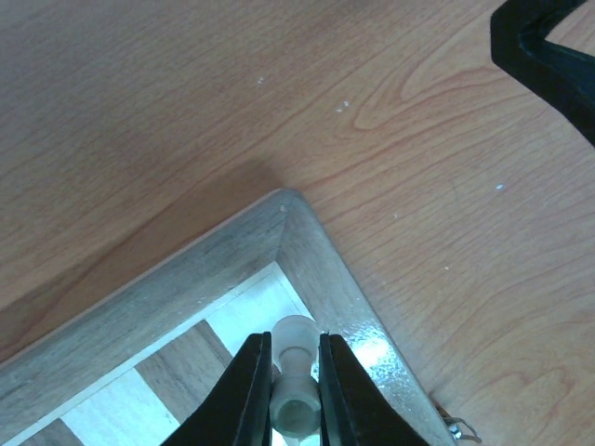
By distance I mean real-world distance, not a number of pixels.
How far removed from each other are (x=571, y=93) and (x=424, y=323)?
123mm

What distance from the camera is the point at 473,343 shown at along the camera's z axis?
185 mm

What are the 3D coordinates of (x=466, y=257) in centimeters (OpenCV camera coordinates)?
(8.6, 1.6, 18.0)

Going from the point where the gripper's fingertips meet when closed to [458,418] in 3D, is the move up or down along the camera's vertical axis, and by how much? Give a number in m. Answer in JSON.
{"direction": "down", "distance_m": 0.058}

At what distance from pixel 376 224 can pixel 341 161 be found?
0.03 m

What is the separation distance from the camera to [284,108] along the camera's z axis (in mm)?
155

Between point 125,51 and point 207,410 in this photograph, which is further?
point 125,51

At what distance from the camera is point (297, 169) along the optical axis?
159 mm

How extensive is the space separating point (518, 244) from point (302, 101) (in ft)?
0.43

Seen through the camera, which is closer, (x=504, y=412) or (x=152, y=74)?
(x=152, y=74)

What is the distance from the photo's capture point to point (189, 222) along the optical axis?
15.2cm

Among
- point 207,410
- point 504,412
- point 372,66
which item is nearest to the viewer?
point 207,410

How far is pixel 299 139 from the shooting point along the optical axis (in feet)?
0.52

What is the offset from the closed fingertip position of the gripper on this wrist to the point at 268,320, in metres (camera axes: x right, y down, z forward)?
(-0.010, 0.001, 0.042)

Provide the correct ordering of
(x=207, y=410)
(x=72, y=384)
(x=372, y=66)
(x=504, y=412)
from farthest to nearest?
(x=504, y=412)
(x=372, y=66)
(x=72, y=384)
(x=207, y=410)

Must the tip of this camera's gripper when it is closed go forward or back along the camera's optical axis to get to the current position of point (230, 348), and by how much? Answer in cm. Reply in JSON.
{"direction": "forward", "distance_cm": 4.0}

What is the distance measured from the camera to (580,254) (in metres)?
0.19

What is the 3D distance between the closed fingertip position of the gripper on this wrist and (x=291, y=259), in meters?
0.05

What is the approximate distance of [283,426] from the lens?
81 millimetres

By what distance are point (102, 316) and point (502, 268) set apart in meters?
0.18

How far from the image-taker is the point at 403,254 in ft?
0.57

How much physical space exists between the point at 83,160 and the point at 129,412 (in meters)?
0.10

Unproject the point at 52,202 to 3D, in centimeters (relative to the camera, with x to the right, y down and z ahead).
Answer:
(-9.4, -0.9, 14.1)

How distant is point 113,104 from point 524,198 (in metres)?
0.20

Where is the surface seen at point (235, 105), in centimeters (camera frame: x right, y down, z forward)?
(-2.4, -5.0, 15.1)

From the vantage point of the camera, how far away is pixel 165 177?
14.8 centimetres
